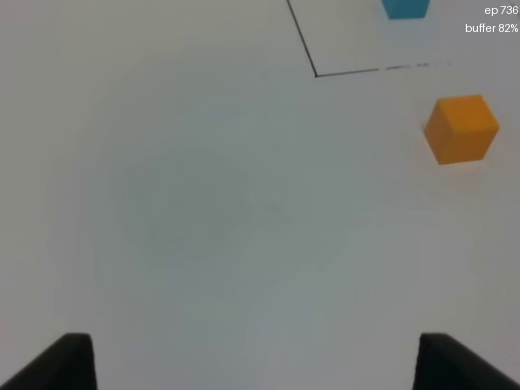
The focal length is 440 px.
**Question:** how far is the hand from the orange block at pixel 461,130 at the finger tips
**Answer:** 26.9 centimeters from the fingertips.

